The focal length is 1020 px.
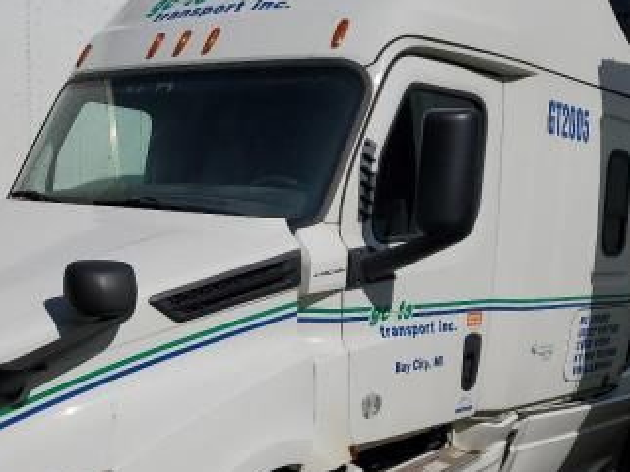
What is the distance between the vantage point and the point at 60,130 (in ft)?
15.5

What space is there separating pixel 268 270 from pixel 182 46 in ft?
4.74

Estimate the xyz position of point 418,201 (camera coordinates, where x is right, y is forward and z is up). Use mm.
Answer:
(384, 3921, 127)

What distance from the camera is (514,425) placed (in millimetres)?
5172

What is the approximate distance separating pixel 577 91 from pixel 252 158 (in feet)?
7.30

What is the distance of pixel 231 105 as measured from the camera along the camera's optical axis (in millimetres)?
4255

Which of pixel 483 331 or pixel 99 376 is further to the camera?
pixel 483 331

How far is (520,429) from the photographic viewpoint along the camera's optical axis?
17.1ft

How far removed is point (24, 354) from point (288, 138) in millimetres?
1557

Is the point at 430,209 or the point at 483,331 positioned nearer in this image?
the point at 430,209

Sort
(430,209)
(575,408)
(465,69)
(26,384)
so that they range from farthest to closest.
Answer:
(575,408) → (465,69) → (430,209) → (26,384)

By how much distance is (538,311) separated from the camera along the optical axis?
17.5ft

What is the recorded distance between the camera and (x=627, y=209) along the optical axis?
6313 millimetres

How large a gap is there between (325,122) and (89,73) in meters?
1.44

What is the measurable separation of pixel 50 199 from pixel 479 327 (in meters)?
2.04

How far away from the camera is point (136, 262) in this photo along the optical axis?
11.1 feet

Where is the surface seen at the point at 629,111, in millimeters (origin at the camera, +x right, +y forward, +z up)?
(1814, 6249, 719)

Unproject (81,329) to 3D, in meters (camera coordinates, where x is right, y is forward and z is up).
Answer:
(-0.70, 3.02, -0.28)

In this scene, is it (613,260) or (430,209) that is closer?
(430,209)

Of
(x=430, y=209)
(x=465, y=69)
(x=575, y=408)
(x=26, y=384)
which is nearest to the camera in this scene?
(x=26, y=384)

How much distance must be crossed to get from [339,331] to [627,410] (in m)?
3.35

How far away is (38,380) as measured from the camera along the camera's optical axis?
2.93 meters

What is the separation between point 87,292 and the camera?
2962 millimetres
